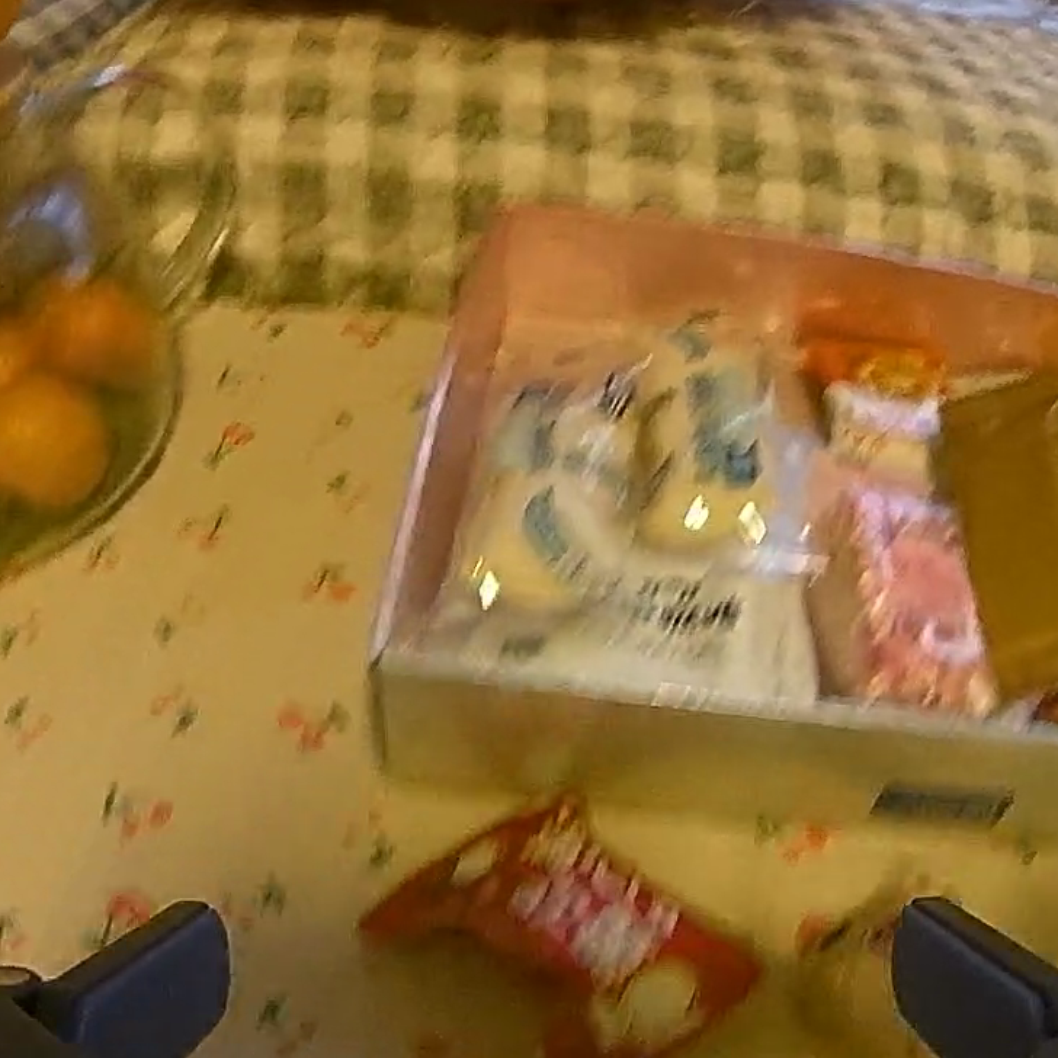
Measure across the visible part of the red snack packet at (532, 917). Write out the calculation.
Real size ≈ 6.0 cm
Edge pixels: (453, 850), (680, 1043)
Size in pixels = √((680 - 453)² + (1043 - 850)²) = 298 px
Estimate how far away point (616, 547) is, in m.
0.259
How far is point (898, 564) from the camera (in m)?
0.257
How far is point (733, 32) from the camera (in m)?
0.387
